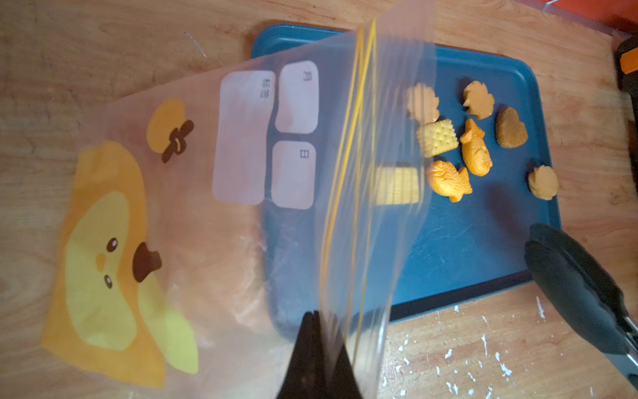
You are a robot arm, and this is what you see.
The camera depth at the spot at (569, 234) is 32.6 cm.
The distance from the camera to the spot at (326, 16) comes out to 23.8 cm.
Between the spot at (586, 186) and the spot at (85, 87), the object deeper in the scene is the spot at (586, 186).
Along the camera's viewing axis, the spot at (433, 272) is 24.7 cm out.
From where the picture was taken, the spot at (55, 203) is about 16.6 cm away.
